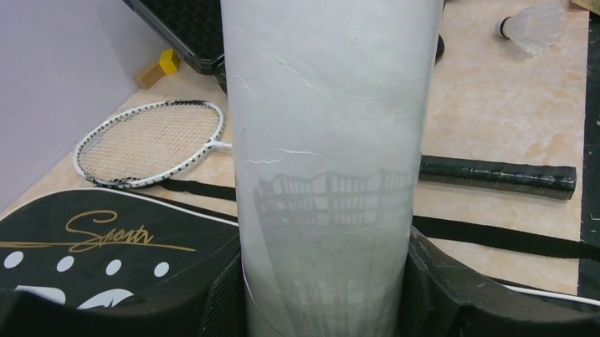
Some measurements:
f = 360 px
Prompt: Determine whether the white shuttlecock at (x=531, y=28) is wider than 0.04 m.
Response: Yep.

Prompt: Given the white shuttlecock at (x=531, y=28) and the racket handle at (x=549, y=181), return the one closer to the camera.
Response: racket handle

